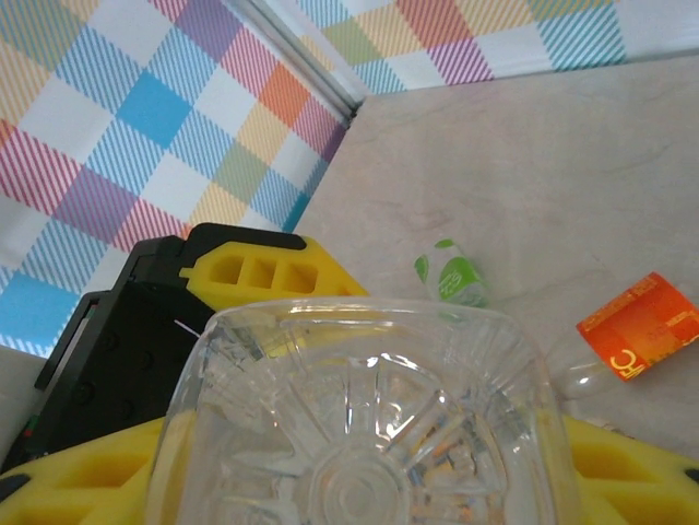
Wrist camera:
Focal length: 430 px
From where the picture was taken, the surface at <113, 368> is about 0.132 m away.
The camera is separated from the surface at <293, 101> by 0.833 m.
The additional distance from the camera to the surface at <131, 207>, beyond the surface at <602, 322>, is 0.321 m.
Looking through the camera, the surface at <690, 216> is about 0.397 m away.
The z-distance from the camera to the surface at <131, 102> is 0.647 m.
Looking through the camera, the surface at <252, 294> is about 0.129 m away.
